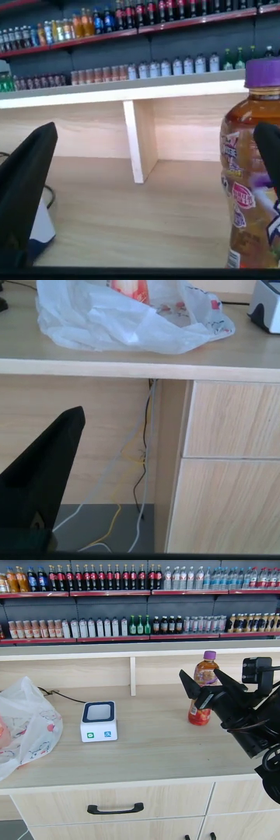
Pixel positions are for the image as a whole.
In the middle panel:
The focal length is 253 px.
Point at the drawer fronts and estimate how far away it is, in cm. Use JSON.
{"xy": [268, 436], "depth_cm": 40.9}
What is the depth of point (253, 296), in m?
0.46
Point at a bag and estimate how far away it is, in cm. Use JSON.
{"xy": [127, 323], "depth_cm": 25.4}
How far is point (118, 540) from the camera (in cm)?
107.4
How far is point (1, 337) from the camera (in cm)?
35.3
